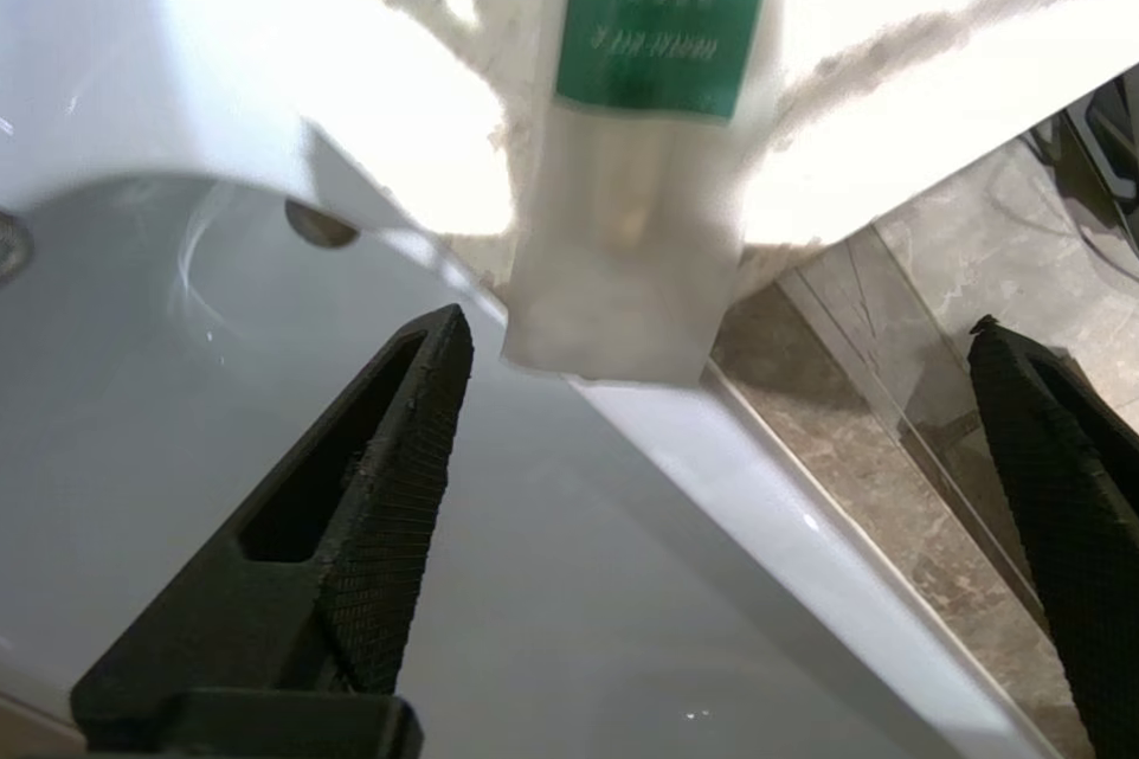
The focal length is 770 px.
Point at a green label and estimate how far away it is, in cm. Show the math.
Pixel: (662, 11)
Edges: (566, 13), (752, 32)
Apparent size = √((752 − 566)² + (32 − 13)²) = 187 px
Real size ≈ 2.8 cm
Distance from the camera = focal length × real size / apparent size = 770 × 2.8 / 187 = 11.5 cm
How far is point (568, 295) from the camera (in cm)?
14.6
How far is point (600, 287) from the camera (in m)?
0.144
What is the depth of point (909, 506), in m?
0.537
